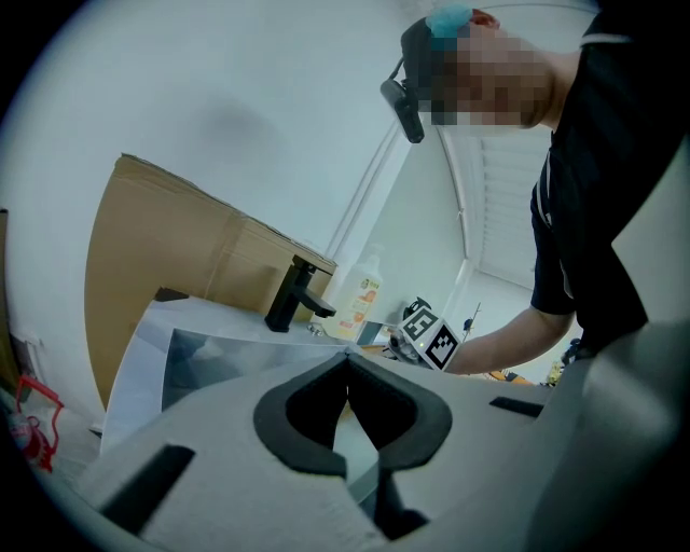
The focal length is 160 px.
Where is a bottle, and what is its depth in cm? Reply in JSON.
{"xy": [362, 283], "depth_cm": 44.3}
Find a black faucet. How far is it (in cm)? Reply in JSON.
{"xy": [293, 292], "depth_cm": 30.8}
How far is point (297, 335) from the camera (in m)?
0.362
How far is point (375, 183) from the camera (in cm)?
53.6
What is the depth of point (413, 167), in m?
1.026
